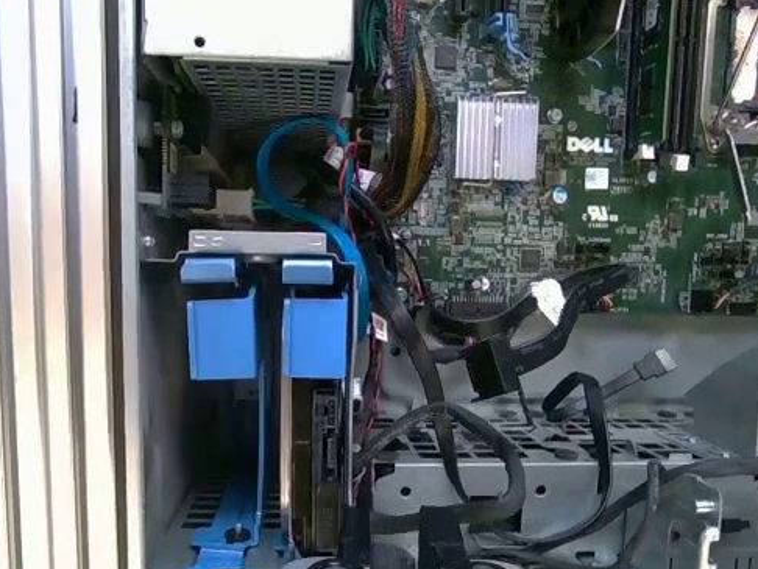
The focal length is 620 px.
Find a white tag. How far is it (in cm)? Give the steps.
Pixel: (548, 290)
Edge pixels: (542, 279), (558, 321)
Apparent size = sqrt((558 - 542)^2 + (321 - 279)^2) = 45 px
Physical size: about 2.5 cm
Distance from the camera = focal length * physical size / apparent size = 620 * 2.5 / 45 = 34.4 cm
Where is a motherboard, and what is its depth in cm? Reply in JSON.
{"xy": [713, 200], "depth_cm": 34.3}
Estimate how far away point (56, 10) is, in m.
0.332
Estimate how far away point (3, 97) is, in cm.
33.5
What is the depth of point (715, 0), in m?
0.328
